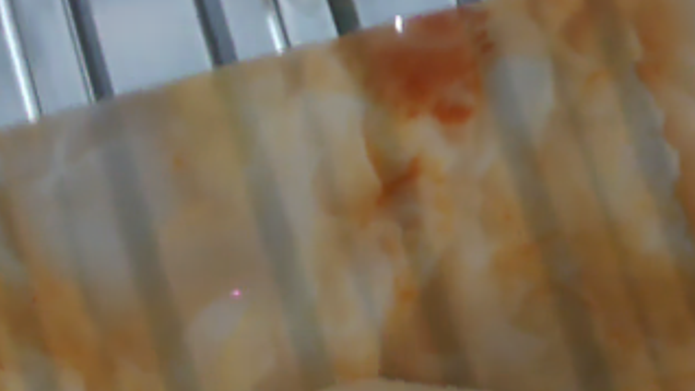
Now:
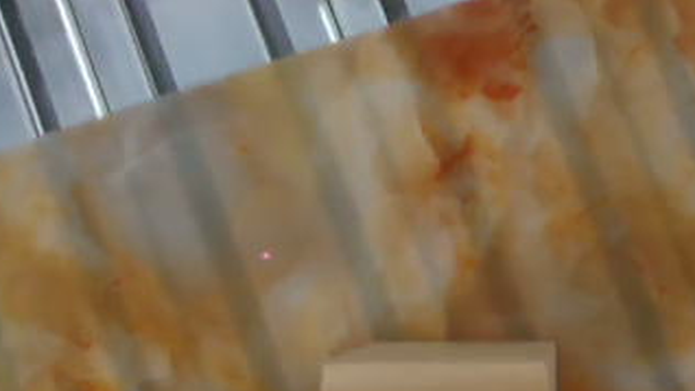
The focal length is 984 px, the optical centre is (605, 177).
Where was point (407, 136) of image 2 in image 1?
[350, 155]
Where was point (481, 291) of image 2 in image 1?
[419, 323]
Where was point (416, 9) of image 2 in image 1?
[368, 21]
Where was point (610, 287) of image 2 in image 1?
[556, 324]
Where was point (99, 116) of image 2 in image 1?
[30, 119]
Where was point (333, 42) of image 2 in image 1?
[279, 51]
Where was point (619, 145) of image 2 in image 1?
[573, 175]
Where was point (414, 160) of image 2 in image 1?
[356, 181]
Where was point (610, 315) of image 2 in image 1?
[555, 354]
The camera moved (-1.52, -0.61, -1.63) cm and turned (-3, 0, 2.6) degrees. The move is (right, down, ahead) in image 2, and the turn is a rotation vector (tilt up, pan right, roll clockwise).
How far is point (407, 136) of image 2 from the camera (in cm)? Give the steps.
In image 1: (350, 155)
Lens distortion: small
With the camera's turn undone = (350, 155) rotated by (3, 0, -2.6) degrees = (348, 115)
Disparity in x = 348 - 407 = -59 px
Pixels from centre = 348 - 605 = -257 px
Depth = (focal length * move right - pixels from centre * move ahead) / disparity = (984 * (-1.52) - (-257) * (-1.63)) / (-59) = (-1495.68 - 418.91) / (-59) = -1914.59 / (-59) = 32.5 cm
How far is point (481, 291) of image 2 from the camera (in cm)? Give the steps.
In image 1: (419, 323)
Lens distortion: small
With the camera's turn undone = (419, 323) rotated by (3, 0, -2.6) degrees = (426, 279)
Disparity in x = 426 - 481 = -55 px
Pixels from centre = 426 - 605 = -179 px
Depth = (focal length * move right - pixels from centre * move ahead) / disparity = (984 * (-1.52) - (-179) * (-1.63)) / (-55) = (-1495.68 - 291.77) / (-55) = -1787.45 / (-55) = 32.5 cm
